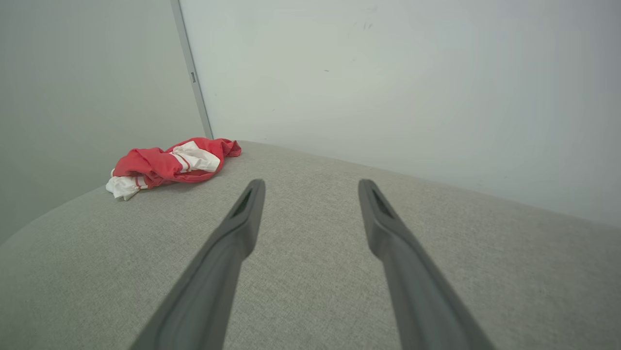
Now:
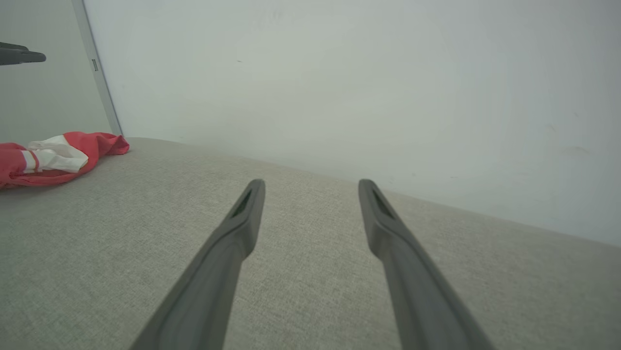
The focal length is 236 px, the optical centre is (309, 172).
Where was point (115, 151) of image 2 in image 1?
[231, 153]
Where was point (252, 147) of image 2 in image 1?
[333, 148]
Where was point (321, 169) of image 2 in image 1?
[402, 170]
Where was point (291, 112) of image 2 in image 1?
[375, 116]
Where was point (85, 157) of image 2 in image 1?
[218, 160]
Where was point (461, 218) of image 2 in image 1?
[568, 222]
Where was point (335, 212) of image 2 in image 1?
[443, 212]
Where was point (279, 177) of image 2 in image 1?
[378, 178]
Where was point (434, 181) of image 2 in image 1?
[528, 184]
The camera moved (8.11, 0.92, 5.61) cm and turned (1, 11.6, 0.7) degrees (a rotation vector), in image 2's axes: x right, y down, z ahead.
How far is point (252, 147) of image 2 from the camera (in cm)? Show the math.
Match in image 1: (333, 148)
Lens distortion: small
With the camera's turn undone = (333, 148) rotated by (-1, -11.6, -0.7) degrees = (285, 152)
Disparity in x = 285 − 252 = 33 px
Pixels from centre = 285 − 309 = -24 px
Depth = (focal length × move right − pixels from centre × move ahead) ÷ disparity = (236 × 8.11 − (-24) × 5.61) ÷ 33 = (1913.96 − (-134.64)) ÷ 33 = 2048.6 ÷ 33 = 62.1 cm
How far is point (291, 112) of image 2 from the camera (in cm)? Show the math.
Match in image 1: (375, 116)
Lens distortion: small
With the camera's turn undone = (375, 116) rotated by (-1, -11.6, -0.7) degrees = (325, 122)
Disparity in x = 325 − 291 = 34 px
Pixels from centre = 325 − 309 = 16 px
Depth = (focal length × move right − pixels from centre × move ahead) ÷ disparity = (236 × 8.11 − 16 × 5.61) ÷ 34 = (1913.96 − 89.76) ÷ 34 = 1824.2 ÷ 34 = 53.7 cm
